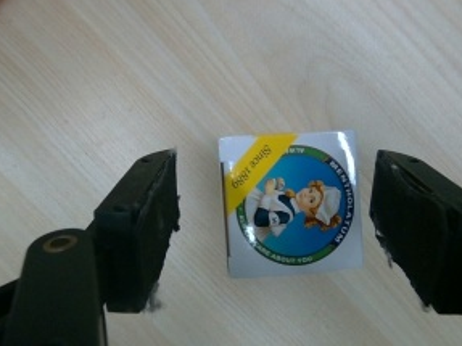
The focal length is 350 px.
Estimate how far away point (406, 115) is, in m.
0.175
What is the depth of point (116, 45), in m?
0.169
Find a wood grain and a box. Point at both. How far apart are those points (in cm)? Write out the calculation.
Wood grain: at (134, 58), depth ≈ 17.0 cm
Box: at (288, 173), depth ≈ 16.7 cm
Difference in the image plane ≈ 9.3 cm
Depth difference = 17.0 - 16.7 = 0.3 cm
Total distance = √(difference in the image plane² + depth difference²) = √(9.3² + 0.3²) = 9.3 cm
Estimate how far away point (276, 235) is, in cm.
16.8
